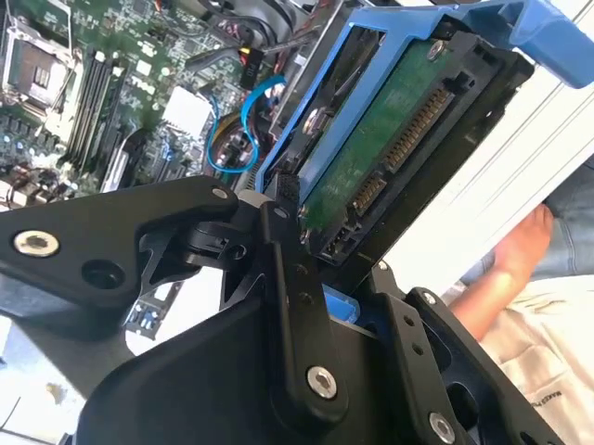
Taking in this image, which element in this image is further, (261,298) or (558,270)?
(558,270)

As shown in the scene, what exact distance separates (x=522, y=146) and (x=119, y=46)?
1.573 ft

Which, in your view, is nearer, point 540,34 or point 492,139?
point 540,34

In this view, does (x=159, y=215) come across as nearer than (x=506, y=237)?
Yes

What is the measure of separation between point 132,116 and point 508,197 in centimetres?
48.4

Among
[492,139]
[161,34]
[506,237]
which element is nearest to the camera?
[161,34]

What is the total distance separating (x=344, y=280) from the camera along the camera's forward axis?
119 millimetres

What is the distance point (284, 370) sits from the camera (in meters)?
0.064

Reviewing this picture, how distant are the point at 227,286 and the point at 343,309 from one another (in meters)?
0.036

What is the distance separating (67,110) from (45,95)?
0.027 metres

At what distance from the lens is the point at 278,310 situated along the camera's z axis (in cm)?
7.6

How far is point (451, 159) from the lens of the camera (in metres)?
0.097

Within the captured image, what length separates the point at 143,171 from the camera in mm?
457

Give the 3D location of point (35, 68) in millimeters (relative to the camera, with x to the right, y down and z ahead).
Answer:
(-285, -168, 397)

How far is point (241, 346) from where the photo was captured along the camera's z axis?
7.1 cm

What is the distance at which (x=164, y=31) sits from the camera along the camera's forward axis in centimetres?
37.7

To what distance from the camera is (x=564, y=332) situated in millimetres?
587

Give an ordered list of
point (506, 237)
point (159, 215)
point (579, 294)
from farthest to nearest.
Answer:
1. point (579, 294)
2. point (506, 237)
3. point (159, 215)

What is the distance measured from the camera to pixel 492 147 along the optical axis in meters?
0.451

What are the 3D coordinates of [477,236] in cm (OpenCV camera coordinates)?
(25.7, 2.1, 51.8)

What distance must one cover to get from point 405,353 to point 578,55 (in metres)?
0.083

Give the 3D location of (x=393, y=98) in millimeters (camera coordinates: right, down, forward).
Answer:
(30, -38, 112)
